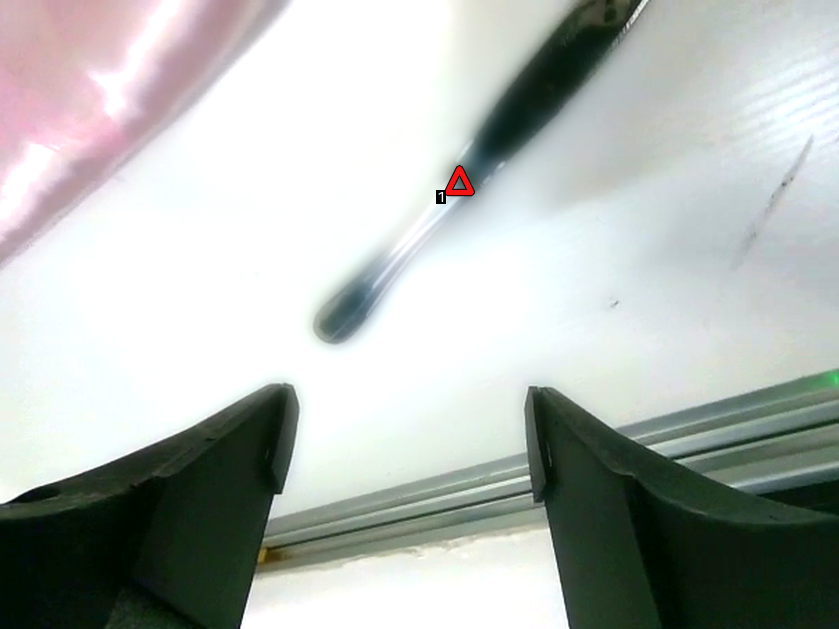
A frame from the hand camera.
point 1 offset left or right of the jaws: right: 15 mm
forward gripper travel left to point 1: 73 mm
